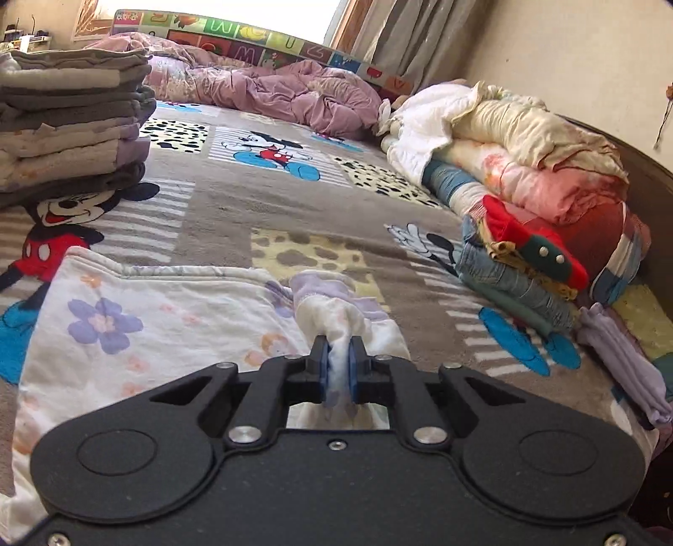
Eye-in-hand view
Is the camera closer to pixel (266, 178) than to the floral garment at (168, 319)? no
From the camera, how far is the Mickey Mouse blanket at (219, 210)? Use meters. 0.361 meters
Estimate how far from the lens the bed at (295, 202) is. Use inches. 18.0 inches
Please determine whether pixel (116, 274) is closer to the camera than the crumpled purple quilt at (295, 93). yes
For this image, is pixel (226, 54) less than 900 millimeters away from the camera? no
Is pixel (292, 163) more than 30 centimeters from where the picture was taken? yes
